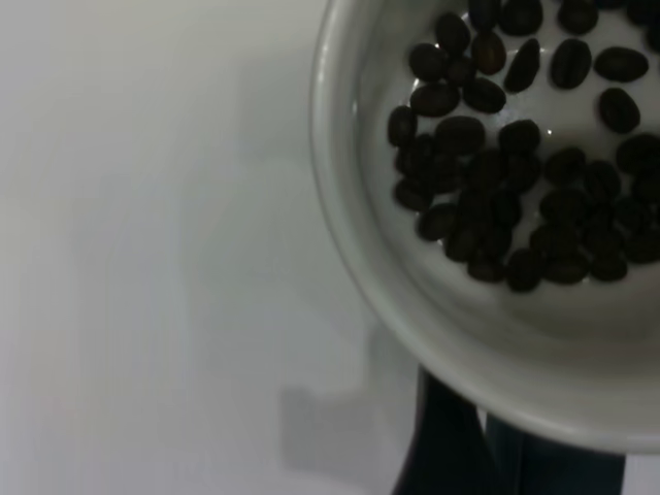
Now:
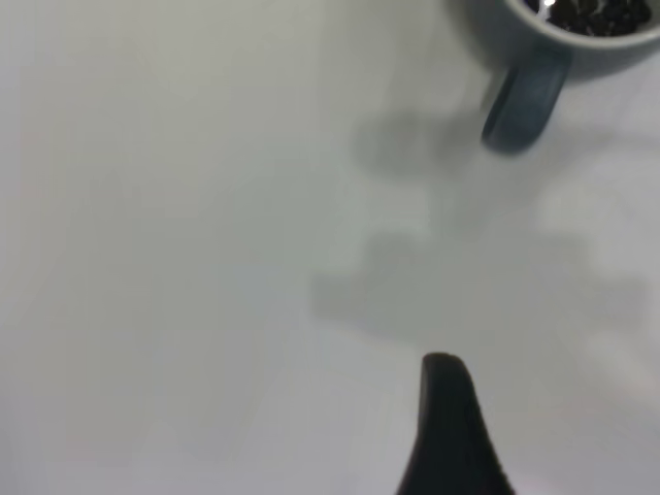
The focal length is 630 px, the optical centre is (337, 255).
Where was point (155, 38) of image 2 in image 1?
out of view
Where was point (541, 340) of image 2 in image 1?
out of view
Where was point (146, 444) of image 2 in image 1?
out of view
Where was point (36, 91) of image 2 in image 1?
out of view
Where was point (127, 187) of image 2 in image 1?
out of view
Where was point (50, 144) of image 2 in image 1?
out of view
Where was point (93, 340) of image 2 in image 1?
out of view
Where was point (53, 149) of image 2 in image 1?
out of view
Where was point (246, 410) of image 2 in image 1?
out of view
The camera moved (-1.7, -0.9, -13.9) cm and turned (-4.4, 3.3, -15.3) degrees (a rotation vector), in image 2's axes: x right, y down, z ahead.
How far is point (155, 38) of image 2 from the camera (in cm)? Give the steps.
Match in image 1: out of view, so can't triangulate
Depth by eye: about 32.8 cm
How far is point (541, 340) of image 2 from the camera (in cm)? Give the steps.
Match in image 1: out of view, so can't triangulate
Depth by eye: about 32.1 cm
